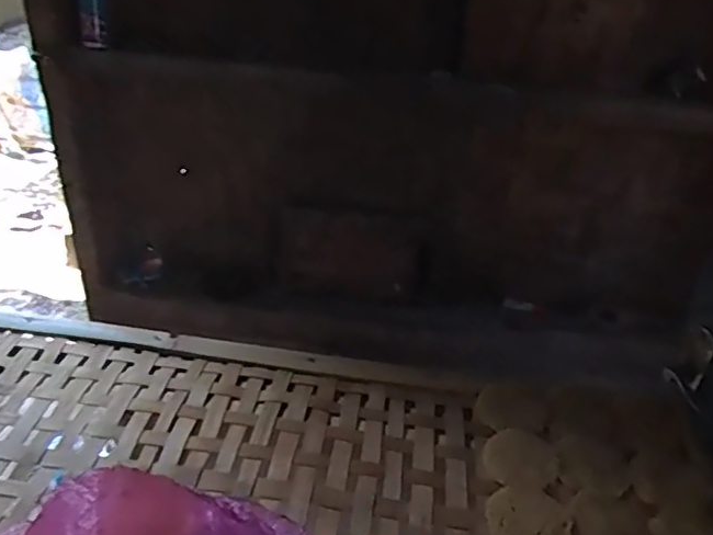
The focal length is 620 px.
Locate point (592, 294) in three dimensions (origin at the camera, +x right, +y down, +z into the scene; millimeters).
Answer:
(397, 45, 1044)

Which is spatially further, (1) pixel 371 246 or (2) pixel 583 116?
(1) pixel 371 246

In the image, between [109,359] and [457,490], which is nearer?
[457,490]

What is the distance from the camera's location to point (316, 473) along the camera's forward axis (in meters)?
0.65

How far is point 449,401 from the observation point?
73.9 cm

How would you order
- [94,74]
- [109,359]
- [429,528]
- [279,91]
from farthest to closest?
[279,91] → [94,74] → [109,359] → [429,528]

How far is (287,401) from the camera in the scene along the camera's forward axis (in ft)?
2.38

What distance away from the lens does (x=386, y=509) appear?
2.039 ft

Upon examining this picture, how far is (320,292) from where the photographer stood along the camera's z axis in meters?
1.06

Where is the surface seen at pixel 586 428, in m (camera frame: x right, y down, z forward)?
(0.253, 0.176, 0.691)

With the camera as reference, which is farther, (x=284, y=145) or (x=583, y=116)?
(x=284, y=145)

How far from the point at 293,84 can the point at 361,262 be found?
31.2 centimetres

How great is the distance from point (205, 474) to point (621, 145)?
2.452ft

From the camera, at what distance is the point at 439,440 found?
69.2 cm

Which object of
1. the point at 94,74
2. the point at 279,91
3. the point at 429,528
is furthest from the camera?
the point at 279,91

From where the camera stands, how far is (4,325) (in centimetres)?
81.1

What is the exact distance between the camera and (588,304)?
1.05 metres

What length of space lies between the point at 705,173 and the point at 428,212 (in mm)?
426

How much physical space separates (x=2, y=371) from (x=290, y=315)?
0.44 m

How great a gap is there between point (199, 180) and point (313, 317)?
13.15 inches

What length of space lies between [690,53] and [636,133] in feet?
0.43

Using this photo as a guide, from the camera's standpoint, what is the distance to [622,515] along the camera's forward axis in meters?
0.61

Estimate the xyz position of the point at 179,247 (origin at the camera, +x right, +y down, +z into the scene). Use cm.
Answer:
(-31.0, -3.6, 109.7)
